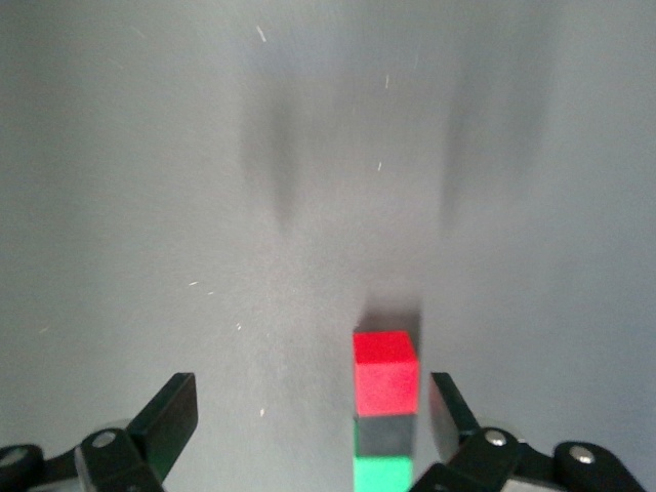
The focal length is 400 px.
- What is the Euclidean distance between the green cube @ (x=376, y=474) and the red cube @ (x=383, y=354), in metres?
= 0.099
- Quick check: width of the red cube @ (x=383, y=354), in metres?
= 0.037
